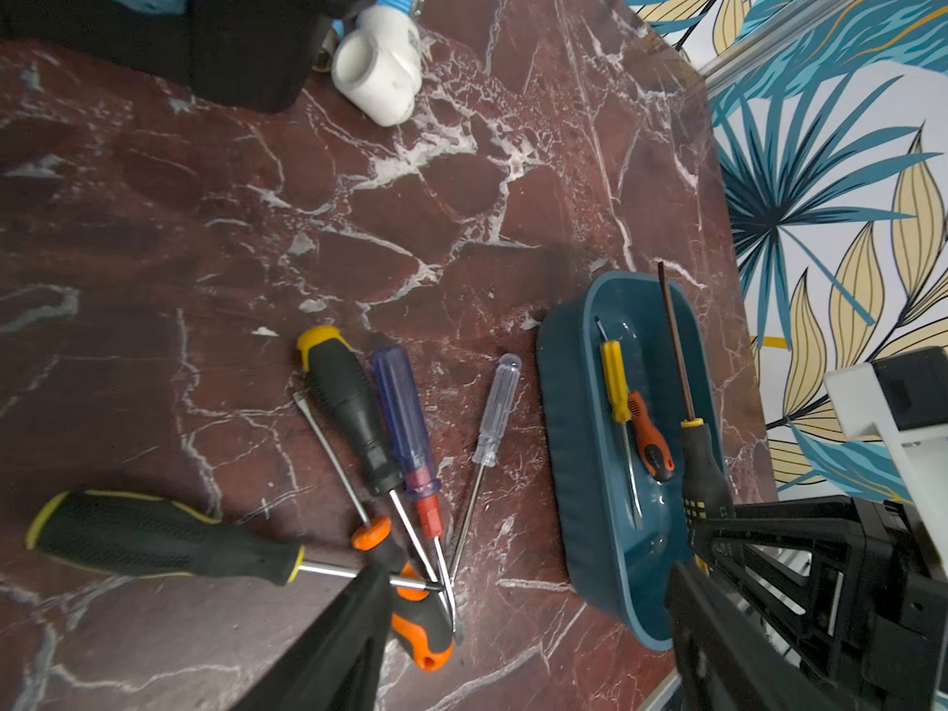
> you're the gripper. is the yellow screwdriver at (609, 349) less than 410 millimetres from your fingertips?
yes
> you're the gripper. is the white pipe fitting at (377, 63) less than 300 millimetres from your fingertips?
yes
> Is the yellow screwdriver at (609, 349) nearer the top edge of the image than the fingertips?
yes
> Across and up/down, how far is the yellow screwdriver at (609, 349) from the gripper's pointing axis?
72 millimetres to the right; 67 millimetres down
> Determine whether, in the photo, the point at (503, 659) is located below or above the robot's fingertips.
below
